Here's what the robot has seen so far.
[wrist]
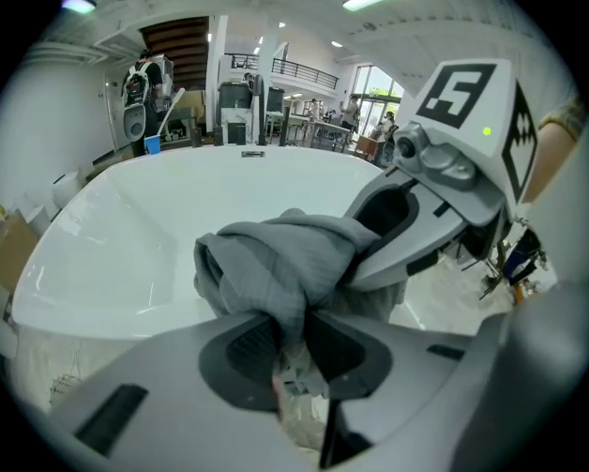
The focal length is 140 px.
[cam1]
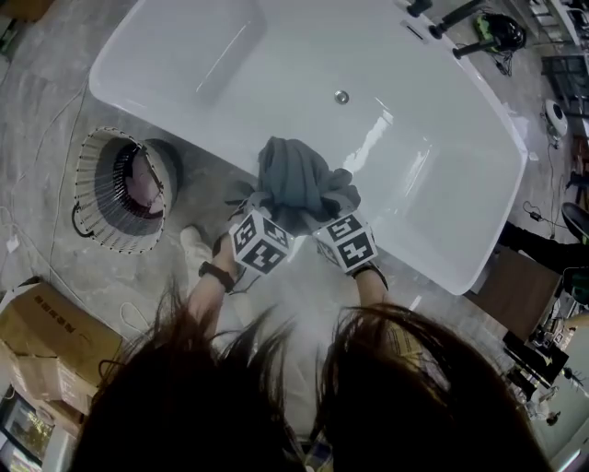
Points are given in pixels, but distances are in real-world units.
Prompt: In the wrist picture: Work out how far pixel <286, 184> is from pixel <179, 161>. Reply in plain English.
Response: Just about 530 mm.

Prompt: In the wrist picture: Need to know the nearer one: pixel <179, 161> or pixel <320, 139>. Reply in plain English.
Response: Pixel <179, 161> is closest.

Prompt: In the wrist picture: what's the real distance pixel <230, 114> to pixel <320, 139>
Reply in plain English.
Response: Around 1935 mm, point to point.

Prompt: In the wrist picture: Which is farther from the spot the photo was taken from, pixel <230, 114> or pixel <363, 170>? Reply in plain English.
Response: The more distant is pixel <230, 114>.

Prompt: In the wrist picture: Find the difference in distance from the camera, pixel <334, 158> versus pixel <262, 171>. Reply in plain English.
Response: That's about 111 mm.

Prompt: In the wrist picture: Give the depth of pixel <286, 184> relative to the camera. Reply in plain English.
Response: That's 745 mm.

